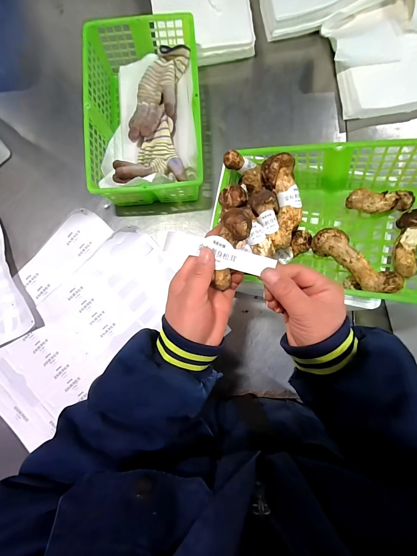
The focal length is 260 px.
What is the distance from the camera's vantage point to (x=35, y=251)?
0.588m

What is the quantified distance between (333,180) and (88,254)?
0.510 m

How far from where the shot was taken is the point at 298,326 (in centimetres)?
24.1

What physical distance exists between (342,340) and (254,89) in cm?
62.4

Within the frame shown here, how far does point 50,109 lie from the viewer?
65.7 cm

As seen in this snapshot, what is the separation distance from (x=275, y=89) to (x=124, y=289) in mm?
565

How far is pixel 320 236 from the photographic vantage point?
16.52 inches

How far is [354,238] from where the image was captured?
45.5cm

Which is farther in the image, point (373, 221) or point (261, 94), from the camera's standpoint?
point (261, 94)

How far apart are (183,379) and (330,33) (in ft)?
2.597

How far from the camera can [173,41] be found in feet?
1.866

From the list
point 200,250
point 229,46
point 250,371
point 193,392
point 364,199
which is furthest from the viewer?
point 229,46

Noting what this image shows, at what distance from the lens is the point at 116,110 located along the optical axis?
24.36 inches

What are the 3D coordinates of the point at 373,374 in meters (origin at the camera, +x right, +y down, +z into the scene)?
(0.146, 0.087, 0.225)

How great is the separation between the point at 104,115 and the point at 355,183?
1.728 ft

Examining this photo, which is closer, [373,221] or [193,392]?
[193,392]

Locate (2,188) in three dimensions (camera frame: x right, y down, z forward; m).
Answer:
(-0.472, -0.201, 0.603)

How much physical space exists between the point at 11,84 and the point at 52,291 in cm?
56.6

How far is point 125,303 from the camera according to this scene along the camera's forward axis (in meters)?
0.558

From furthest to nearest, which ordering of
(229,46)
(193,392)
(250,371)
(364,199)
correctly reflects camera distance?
(229,46), (250,371), (364,199), (193,392)

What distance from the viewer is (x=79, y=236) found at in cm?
58.9

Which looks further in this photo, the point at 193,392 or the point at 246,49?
the point at 246,49

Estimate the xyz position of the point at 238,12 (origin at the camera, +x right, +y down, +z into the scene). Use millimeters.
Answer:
(64, -566, 605)
